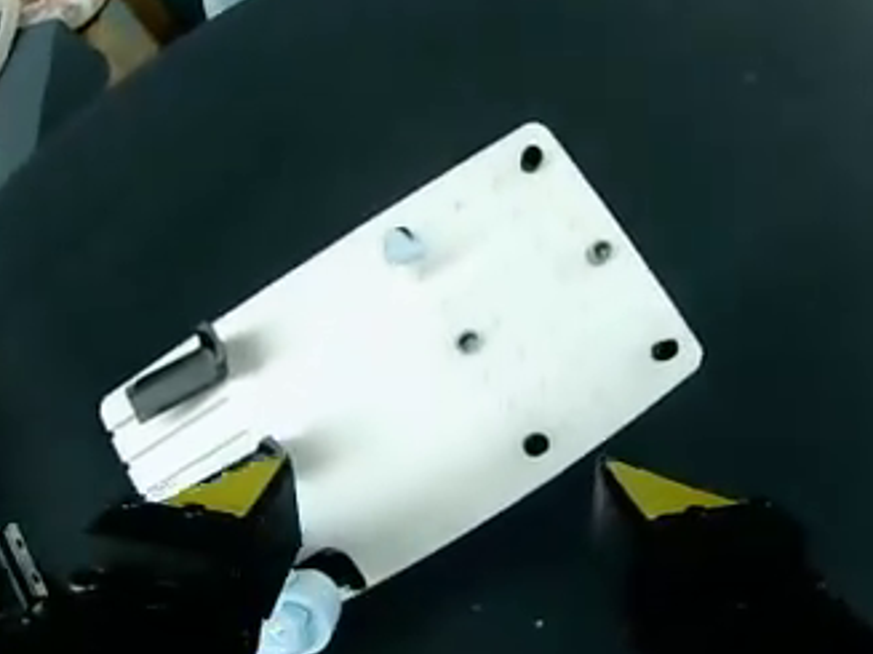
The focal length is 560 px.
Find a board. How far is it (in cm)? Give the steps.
Pixel: (436, 361)
Endpoints: (315, 256), (485, 521)
Size in pixels = √((485 − 315)² + (521 − 256)²) = 315 px
True size ≈ 16.0 cm
Distance = focal length × true size / size in pixels = 560 × 16.0 / 315 = 28.4 cm
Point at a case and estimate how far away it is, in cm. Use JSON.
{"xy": [297, 612], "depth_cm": 14.1}
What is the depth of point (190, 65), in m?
0.33
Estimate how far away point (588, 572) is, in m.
0.26
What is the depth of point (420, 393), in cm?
27.1
